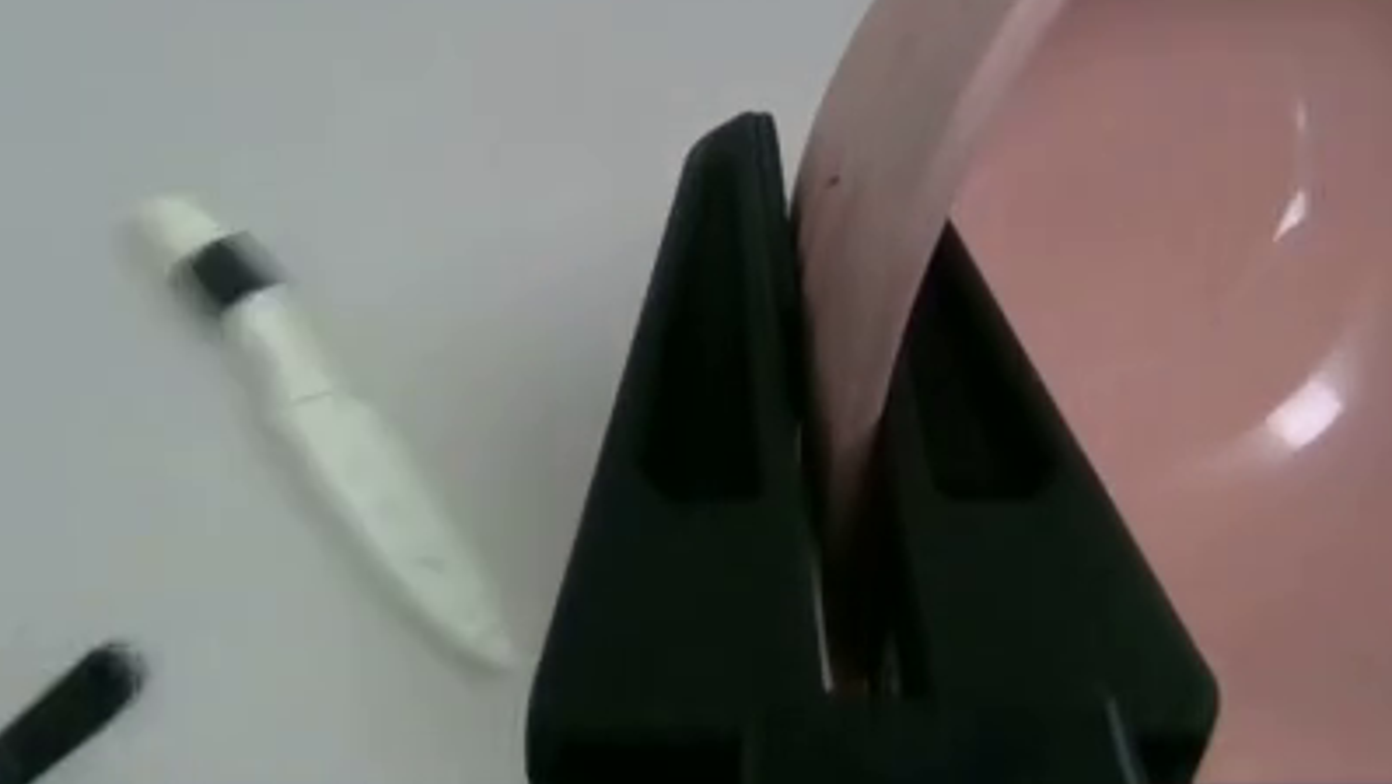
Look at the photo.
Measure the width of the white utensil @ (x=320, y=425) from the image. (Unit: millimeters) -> 30 millimeters
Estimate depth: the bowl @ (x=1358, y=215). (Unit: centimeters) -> 15.6 centimeters
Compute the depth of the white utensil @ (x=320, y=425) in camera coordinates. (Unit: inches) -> 15.0 inches
